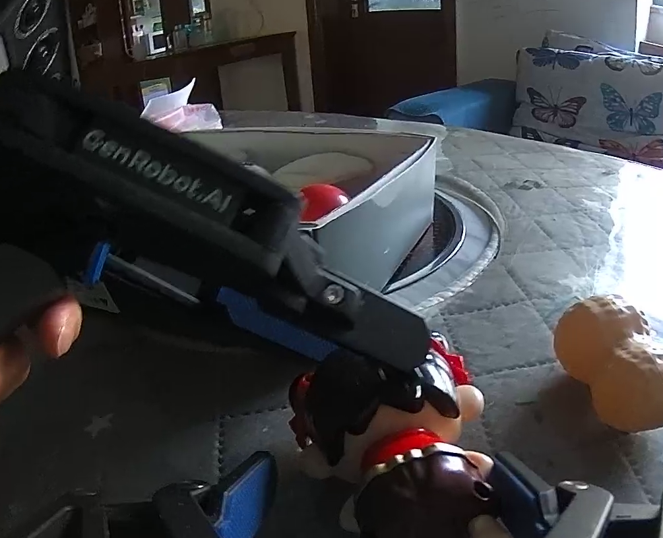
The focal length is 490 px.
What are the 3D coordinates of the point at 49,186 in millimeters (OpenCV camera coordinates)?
(-63, -20, 96)

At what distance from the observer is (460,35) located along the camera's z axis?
6.378 ft

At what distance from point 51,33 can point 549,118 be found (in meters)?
1.618

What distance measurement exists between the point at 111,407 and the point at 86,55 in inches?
188.76

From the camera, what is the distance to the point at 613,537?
0.070 meters

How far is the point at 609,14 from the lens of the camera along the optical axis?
4.923 ft

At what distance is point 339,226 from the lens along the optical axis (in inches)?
8.54

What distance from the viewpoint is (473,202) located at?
40.0cm

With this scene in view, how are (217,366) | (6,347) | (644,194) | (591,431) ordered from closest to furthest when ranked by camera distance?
(6,347) < (591,431) < (217,366) < (644,194)

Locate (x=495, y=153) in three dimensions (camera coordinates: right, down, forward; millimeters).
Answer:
(181, -134, 522)

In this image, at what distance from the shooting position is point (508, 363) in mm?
222

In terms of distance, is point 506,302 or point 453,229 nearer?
point 506,302

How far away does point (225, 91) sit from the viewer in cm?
298.4

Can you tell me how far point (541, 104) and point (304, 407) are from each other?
1621mm

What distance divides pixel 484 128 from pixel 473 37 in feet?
2.342

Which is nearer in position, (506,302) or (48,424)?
(48,424)

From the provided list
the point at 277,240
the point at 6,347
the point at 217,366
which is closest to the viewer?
the point at 277,240

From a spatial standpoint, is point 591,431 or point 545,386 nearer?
point 591,431

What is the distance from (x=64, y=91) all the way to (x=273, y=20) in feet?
9.325

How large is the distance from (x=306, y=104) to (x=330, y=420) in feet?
8.933

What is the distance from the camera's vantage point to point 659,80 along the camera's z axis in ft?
3.997

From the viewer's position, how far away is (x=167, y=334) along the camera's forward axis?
0.274 metres

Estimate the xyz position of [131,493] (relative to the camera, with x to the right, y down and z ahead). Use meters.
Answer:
(-0.087, 0.091, 0.179)
